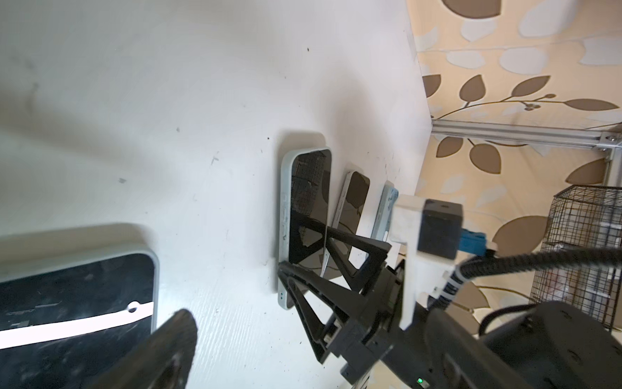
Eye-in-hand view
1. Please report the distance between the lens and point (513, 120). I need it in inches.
24.6
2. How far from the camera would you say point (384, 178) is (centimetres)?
45.6
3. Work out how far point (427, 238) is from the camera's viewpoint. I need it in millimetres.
160
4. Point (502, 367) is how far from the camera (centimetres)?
6.7
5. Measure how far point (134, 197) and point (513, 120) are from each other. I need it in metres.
0.833
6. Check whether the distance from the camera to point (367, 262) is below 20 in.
yes
